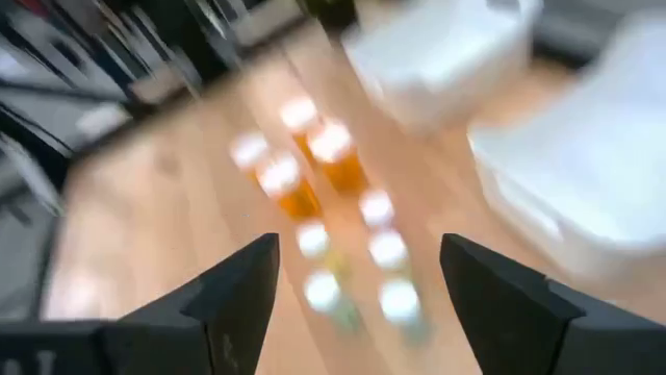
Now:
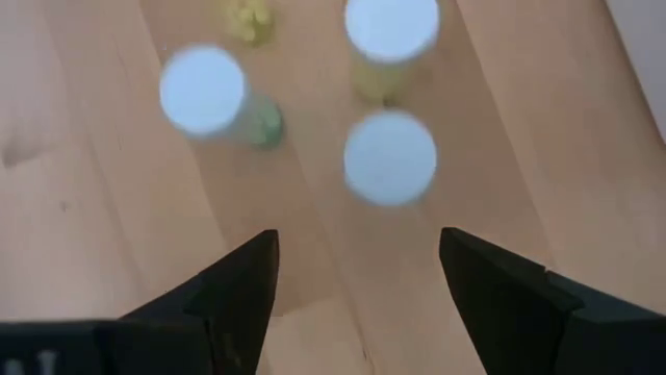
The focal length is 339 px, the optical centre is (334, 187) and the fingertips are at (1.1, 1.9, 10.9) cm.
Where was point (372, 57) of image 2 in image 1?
[381, 264]
